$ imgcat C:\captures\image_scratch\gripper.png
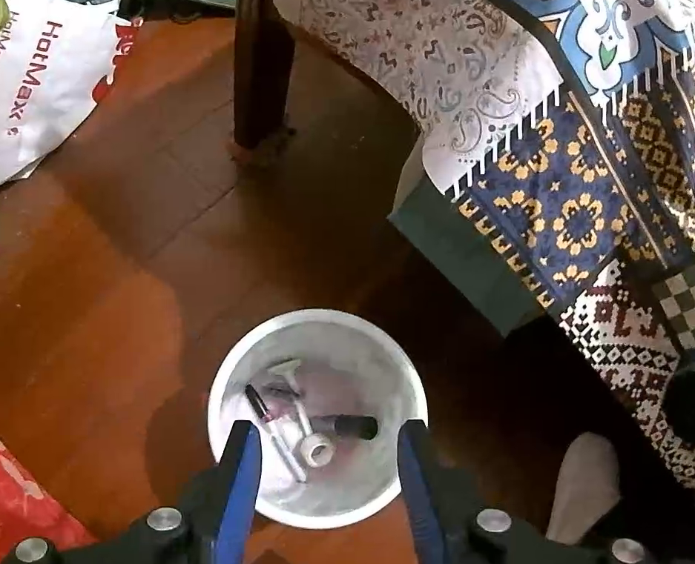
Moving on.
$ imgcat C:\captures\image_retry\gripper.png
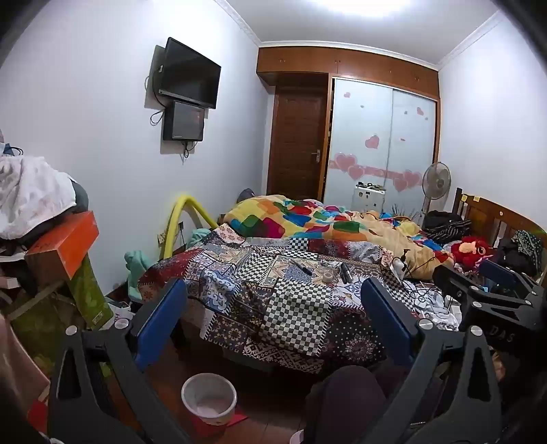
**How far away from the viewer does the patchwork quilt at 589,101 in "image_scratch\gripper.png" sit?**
222 millimeters

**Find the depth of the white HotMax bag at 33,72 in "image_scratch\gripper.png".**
457 millimeters

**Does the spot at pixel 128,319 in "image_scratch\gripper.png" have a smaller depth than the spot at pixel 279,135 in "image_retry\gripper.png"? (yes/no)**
Yes

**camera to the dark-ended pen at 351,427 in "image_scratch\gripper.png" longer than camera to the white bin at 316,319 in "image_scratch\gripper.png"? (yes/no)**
Yes

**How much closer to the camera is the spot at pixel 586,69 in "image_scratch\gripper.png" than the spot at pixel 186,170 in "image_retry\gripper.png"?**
1383 millimeters

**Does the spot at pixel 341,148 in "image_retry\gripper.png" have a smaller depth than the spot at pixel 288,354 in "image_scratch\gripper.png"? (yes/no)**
No

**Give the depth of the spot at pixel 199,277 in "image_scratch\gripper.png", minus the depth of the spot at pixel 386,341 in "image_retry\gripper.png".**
473 millimeters

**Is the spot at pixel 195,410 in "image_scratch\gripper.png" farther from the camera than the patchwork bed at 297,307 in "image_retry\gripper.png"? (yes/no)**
No

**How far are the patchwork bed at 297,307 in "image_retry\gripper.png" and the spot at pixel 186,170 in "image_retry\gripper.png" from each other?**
1433 millimeters

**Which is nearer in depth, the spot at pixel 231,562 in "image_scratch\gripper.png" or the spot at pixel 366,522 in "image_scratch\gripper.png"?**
The spot at pixel 231,562 in "image_scratch\gripper.png"

